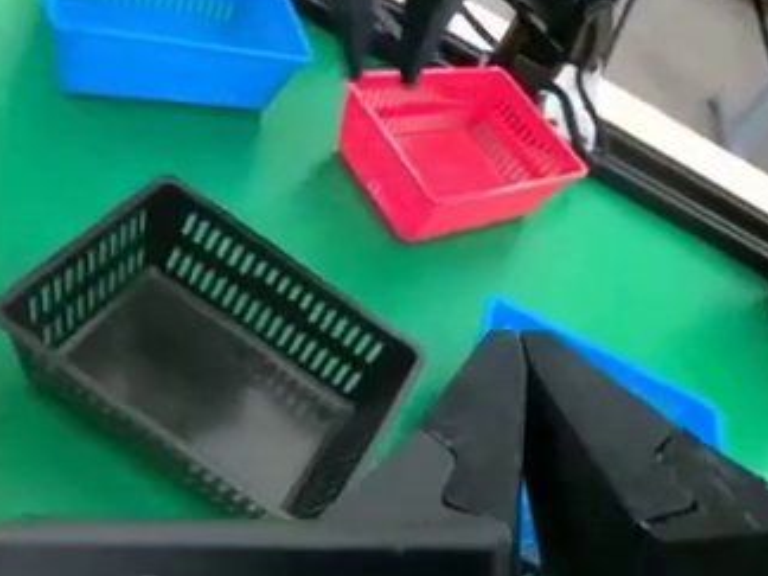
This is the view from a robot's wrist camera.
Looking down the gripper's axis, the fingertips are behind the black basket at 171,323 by 238 millimeters.
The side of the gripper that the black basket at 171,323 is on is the left.
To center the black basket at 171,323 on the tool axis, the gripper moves 142 millimeters to the left and 116 millimeters down.
